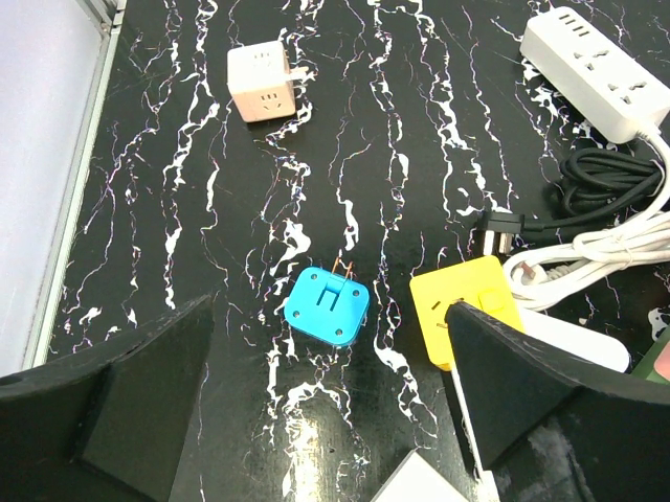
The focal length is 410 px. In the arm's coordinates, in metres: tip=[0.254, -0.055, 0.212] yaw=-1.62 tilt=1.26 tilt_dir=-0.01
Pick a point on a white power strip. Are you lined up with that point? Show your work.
White power strip: at (605, 84)
Going straight down, the gripper lands at: (363, 372)
Offset right in the picture ≈ 0.223 m
Offset up in the picture ≈ 0.241 m
Picture right, in the arm's axes = (cos(yaw), sin(yaw)) = (cos(-1.62), sin(-1.62)) = (-0.049, -0.999)
Picture up, in the arm's axes = (-sin(yaw), cos(yaw)) = (0.999, -0.049)
Move = offset right × picture right + offset up × picture up = 0.223 × (-0.049, -0.999) + 0.241 × (0.999, -0.049) = (0.230, -0.235) m
Goal = tip + move = (0.254, -0.055) + (0.230, -0.235) = (0.484, -0.290) m
Length of the move = √(0.230² + (-0.235)²) = 0.329 m
Lined up (within 0.02 m)? 0.329 ≥ 0.02, so no
